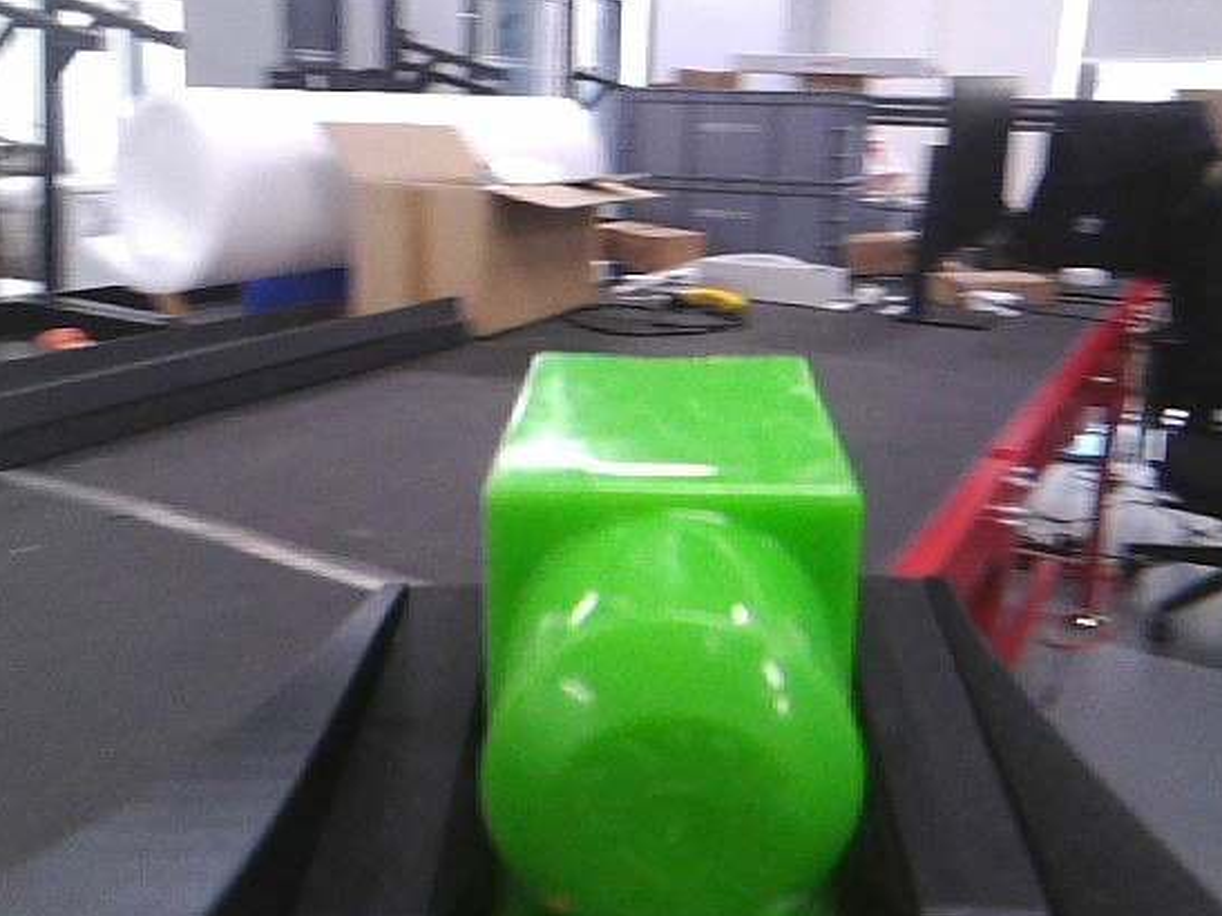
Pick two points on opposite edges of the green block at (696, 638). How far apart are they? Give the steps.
Physical size ≈ 3.2 cm
Endpoints: (488, 638), (852, 638)
Size in pixels = 852 − 488 = 364 px
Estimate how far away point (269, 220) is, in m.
1.978
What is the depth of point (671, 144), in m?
2.805
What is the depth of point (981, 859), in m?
0.083
